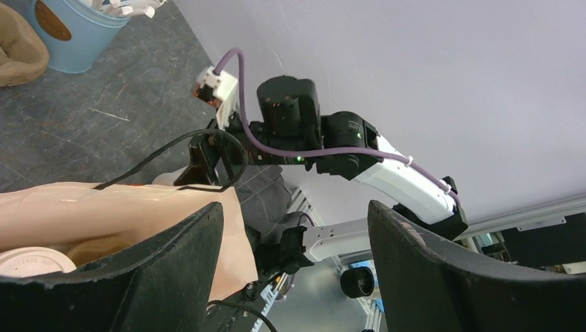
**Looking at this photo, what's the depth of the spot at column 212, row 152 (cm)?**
40.0 cm.

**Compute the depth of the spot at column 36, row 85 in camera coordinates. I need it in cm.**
46.4 cm.

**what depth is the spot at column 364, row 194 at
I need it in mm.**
902 mm.

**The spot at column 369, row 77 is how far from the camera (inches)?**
29.8 in.

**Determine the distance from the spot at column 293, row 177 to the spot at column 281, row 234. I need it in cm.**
27.5 cm.

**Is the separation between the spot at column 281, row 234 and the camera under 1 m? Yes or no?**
Yes.

